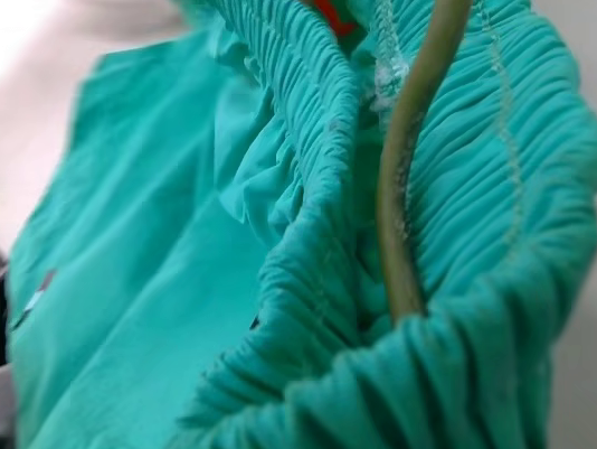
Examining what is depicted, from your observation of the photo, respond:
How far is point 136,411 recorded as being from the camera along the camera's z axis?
145 mm

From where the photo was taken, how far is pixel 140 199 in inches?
7.62

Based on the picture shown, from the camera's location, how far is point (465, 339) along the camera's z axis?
6.7cm

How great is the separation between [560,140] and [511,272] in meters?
0.046

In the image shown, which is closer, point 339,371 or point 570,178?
point 339,371

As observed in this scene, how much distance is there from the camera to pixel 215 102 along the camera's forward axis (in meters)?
0.200

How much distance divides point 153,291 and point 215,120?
0.078 m

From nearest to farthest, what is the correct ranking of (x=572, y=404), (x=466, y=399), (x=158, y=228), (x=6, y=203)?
(x=466, y=399) → (x=572, y=404) → (x=158, y=228) → (x=6, y=203)

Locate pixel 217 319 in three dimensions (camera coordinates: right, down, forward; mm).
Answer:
(-29, 35, 159)

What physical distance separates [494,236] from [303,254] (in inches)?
1.58

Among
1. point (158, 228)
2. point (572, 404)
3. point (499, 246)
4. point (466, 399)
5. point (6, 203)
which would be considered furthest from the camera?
point (6, 203)

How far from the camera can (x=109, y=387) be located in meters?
0.152

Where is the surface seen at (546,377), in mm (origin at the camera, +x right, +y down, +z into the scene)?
(44, 27, 80)

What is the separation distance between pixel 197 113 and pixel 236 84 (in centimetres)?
2.7

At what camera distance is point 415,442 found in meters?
0.064

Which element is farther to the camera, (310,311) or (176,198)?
(176,198)

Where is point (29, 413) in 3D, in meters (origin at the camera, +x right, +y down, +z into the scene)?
(-0.111, 0.078, 0.176)

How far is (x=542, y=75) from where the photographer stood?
0.362ft

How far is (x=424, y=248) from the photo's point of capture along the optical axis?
0.104 metres

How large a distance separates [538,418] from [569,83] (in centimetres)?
8.0

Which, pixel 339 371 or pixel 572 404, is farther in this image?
pixel 572 404

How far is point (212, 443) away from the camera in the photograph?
0.226 ft

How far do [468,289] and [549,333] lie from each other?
0.048 ft
